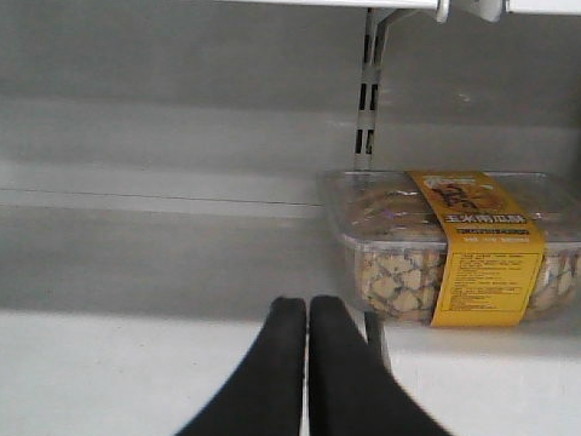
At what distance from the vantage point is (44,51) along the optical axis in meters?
0.621

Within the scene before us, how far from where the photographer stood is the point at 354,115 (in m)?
0.626

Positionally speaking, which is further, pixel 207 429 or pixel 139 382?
pixel 139 382

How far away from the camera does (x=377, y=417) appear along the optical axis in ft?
0.251

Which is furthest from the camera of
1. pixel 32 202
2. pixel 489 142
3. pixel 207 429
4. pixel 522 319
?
pixel 32 202

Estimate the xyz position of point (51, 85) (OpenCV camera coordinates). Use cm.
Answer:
(-25.1, -14.0, 63.7)

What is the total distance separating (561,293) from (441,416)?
0.152 metres

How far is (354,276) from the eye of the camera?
1.613 ft

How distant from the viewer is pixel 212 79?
2.032ft

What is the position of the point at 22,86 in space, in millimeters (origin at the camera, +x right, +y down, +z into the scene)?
(-282, -139, 640)

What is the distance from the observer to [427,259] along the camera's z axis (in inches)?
18.06

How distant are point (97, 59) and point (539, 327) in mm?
493

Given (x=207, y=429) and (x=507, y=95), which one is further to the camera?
(x=507, y=95)

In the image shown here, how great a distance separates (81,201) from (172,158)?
0.397ft

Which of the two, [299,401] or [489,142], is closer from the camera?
[299,401]

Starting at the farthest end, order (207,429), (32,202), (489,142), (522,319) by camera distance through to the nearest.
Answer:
(32,202) > (489,142) > (522,319) > (207,429)

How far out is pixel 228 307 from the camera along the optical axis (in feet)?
1.727

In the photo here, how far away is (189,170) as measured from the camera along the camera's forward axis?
26.23 inches

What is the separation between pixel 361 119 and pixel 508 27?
0.554 ft

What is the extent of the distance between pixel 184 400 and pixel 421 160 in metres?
0.358

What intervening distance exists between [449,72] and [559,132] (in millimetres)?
136

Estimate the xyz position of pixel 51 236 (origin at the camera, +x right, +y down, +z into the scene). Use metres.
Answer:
(-0.249, 0.019, 0.639)

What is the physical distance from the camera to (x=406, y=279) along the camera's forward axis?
1.549 feet
